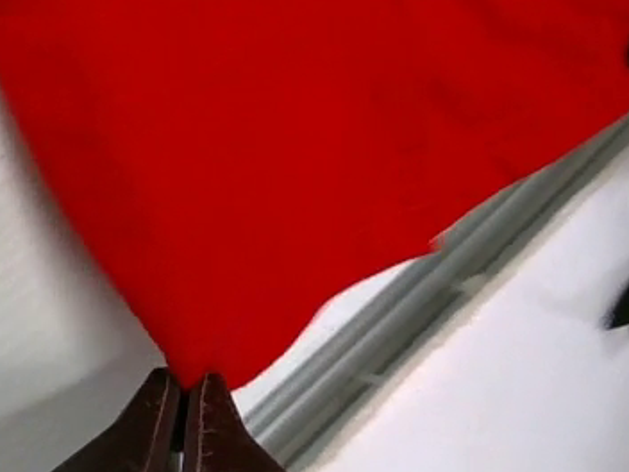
(1) hey which is further back, the point at (136, 50) or the point at (567, 6)
(A) the point at (136, 50) (B) the point at (567, 6)
Solution: (B) the point at (567, 6)
(2) So which is further, the point at (143, 369) or the point at (347, 72)?
(A) the point at (347, 72) (B) the point at (143, 369)
Solution: (A) the point at (347, 72)
(3) How far is it from the point at (136, 50) over to the point at (567, 6)?
(A) 16 millimetres (B) 163 millimetres (C) 76 millimetres (D) 35 millimetres
Solution: (B) 163 millimetres
